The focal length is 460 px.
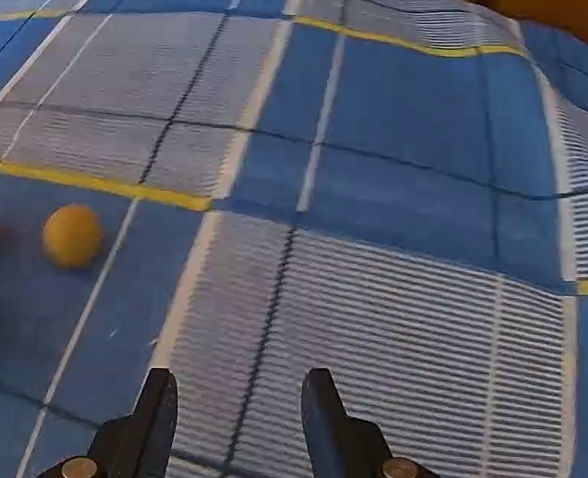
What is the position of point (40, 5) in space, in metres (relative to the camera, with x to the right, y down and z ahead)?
(-0.213, -0.207, 0.320)

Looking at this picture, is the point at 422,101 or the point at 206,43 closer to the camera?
the point at 422,101

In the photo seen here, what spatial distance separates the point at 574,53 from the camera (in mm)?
301

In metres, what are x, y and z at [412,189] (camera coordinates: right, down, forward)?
(0.058, -0.024, 0.220)

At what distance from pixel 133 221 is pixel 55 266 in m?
0.04

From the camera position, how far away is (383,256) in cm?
20.0

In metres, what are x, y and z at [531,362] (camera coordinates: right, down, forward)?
(0.104, 0.052, 0.177)

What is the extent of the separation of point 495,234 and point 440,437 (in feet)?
0.33

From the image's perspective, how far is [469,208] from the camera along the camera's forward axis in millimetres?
215

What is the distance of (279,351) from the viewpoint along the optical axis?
6.95 inches

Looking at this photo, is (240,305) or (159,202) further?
(159,202)

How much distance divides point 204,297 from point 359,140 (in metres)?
0.11

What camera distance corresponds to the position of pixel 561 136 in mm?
220

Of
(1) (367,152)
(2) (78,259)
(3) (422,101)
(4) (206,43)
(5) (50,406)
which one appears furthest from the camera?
(4) (206,43)

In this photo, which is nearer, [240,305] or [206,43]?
[240,305]

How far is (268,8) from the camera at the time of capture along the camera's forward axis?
0.29 meters

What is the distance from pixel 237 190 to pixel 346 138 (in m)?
0.06

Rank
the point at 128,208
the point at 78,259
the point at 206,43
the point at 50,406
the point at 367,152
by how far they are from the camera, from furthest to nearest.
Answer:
1. the point at 206,43
2. the point at 367,152
3. the point at 128,208
4. the point at 78,259
5. the point at 50,406

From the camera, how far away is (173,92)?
253 millimetres

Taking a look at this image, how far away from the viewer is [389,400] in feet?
0.55

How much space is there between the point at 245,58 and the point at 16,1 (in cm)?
25.5

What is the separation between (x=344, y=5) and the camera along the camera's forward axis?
303 mm

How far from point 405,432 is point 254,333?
0.07 m
